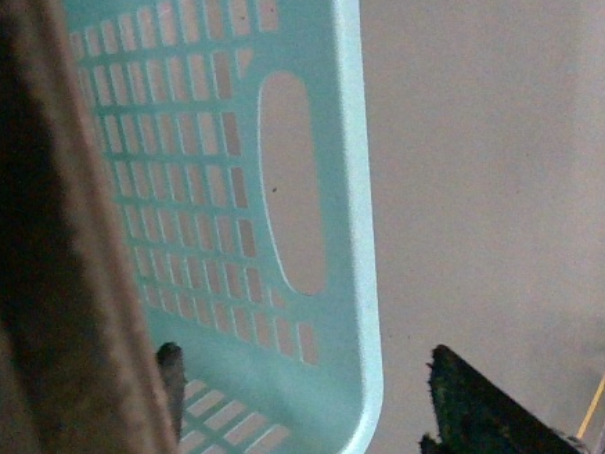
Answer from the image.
**Question:** What is the distance between the surface at (247, 4) and the surface at (194, 148), measured point to point?
Options: 3.0 inches | 1.9 inches | 1.2 inches
**Answer:** 3.0 inches

**Question:** Along the viewing direction, how far away is the surface at (194, 148)?
Options: 10.9 inches | 7.0 inches
**Answer:** 10.9 inches

**Question:** Please verify whether the lens is less than 14 inches from the surface at (367, 364).
Options: Yes | No
**Answer:** Yes

**Question:** Tell me which of the surface at (321, 350) and the surface at (247, 4) sits nearer to the lens.
Options: the surface at (247, 4) | the surface at (321, 350)
**Answer:** the surface at (247, 4)

**Question:** Depth check: is the surface at (319, 161) in front of the surface at (168, 233) from the camera's point of view?
Options: No | Yes
**Answer:** Yes

